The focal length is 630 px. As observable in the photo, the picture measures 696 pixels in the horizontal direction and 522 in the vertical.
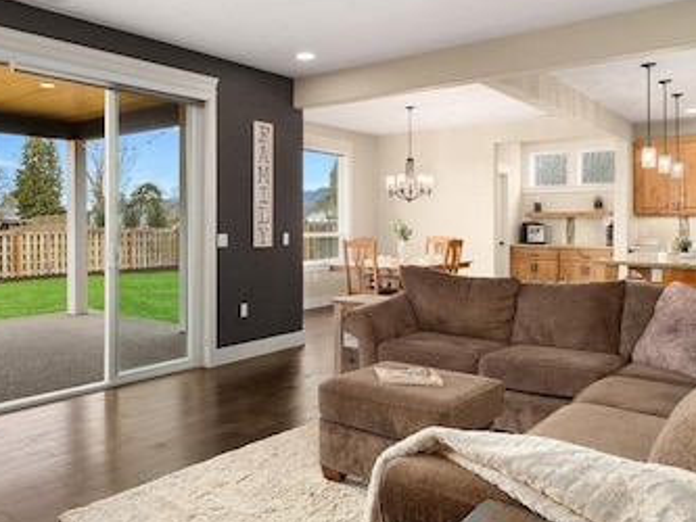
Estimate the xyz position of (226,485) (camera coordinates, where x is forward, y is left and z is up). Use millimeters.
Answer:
(2882, 567, -1034)

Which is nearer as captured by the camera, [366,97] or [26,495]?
[26,495]

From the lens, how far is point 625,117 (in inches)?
349

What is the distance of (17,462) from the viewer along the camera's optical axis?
3032 mm

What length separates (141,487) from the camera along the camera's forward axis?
2802 millimetres

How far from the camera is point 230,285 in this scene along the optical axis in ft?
17.9

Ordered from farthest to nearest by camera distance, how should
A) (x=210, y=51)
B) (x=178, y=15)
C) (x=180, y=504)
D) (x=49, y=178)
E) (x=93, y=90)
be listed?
(x=49, y=178) > (x=93, y=90) > (x=210, y=51) > (x=178, y=15) > (x=180, y=504)

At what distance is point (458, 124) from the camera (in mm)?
9444

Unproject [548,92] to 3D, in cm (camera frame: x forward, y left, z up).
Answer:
(641, -185, 161)

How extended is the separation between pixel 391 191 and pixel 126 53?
4815 mm

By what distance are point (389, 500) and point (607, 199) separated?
9098 mm

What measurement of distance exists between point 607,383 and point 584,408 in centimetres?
54

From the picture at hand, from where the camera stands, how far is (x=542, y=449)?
1.52 metres

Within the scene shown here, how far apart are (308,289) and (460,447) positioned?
752cm

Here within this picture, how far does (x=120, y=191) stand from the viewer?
15.1 ft

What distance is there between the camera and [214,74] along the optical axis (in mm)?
5226

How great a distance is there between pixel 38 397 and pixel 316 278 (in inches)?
214

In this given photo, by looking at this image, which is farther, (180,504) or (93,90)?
(93,90)

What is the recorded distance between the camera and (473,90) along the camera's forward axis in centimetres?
709

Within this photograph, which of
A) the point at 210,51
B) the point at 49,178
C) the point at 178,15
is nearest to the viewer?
the point at 178,15

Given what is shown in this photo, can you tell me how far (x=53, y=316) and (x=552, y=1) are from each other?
6.96m

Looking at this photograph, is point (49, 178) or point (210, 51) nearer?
point (210, 51)

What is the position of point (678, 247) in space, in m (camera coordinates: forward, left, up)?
(7.16, -3.29, 0.15)
